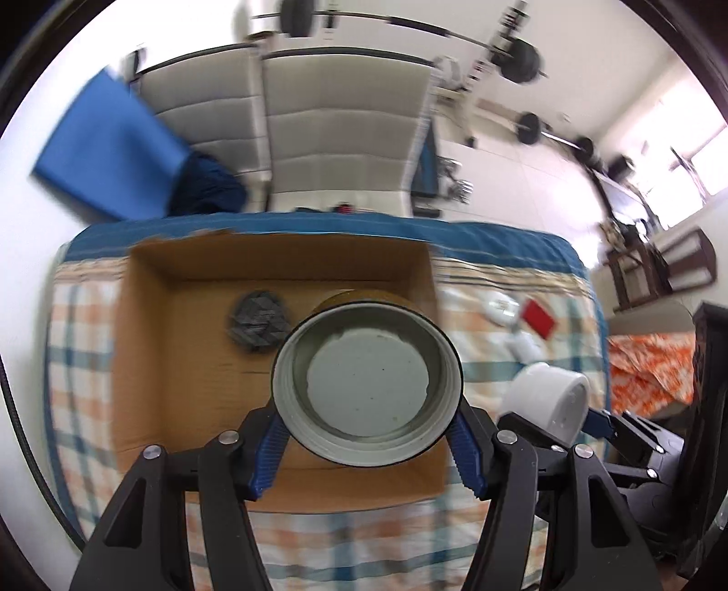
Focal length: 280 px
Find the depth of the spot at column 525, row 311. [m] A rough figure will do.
Around 0.40 metres.
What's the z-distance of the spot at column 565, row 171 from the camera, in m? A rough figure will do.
Around 1.72 metres.
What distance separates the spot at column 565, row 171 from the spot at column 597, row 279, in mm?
Around 1011 millimetres.
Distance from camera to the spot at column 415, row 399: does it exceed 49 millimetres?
Yes.
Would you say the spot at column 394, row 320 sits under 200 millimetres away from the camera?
Yes.
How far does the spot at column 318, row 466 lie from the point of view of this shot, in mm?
Around 291 millimetres.
